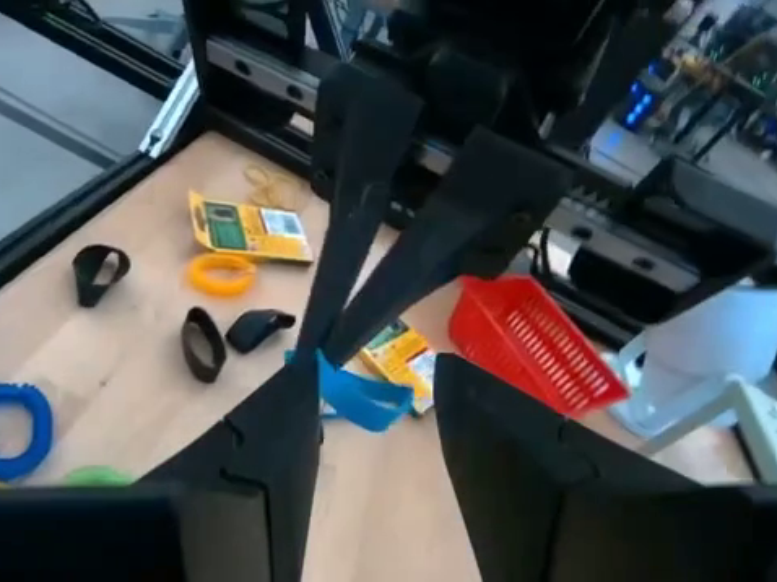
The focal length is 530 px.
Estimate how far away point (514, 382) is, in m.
0.454
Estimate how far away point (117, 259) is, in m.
0.398
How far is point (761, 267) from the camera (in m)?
0.154
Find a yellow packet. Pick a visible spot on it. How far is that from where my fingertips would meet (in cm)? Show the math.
Where the fingertips would meet: at (384, 378), depth ≈ 10.9 cm
Yellow packet: at (251, 231), depth ≈ 48.4 cm
Forward = object depth - fingertip depth = 48.4 - 10.9 = 37.5 cm
Right of the fingertips ≈ -8.6 cm
Down from the fingertips ≈ -7.0 cm
Distance = √(forward² + right² + down²) = √(37.5² + (-8.6)² + (-7.0)²) = 39.1 cm
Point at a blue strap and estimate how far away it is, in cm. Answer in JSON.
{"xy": [2, 394], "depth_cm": 29.1}
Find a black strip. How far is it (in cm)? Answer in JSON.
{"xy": [56, 140], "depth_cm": 171.1}
